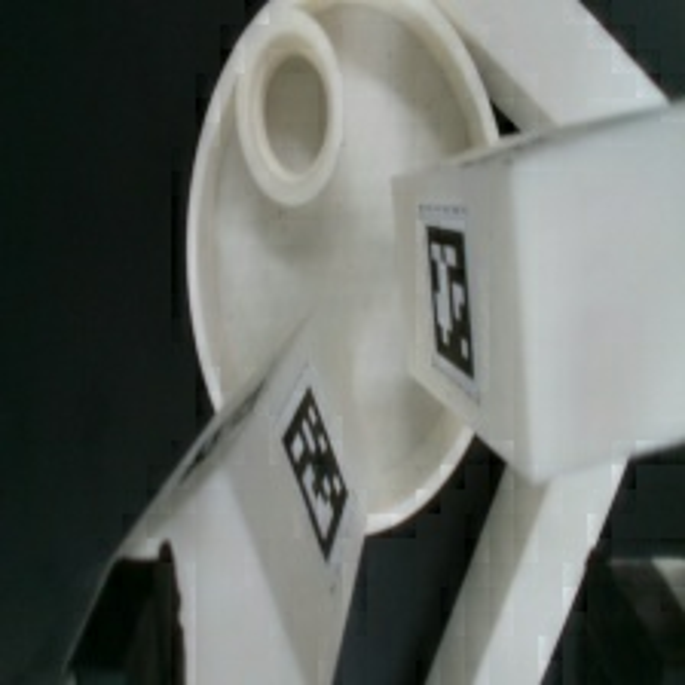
Given 9 cm, is point 157,282 nearer the camera than that? No.
Work out how far point 10,123 is from the camera's viewpoint. The camera depth at point 10,123 is 17.3 cm.
Is point 169,460 nearer the camera than point 518,236 is? No.
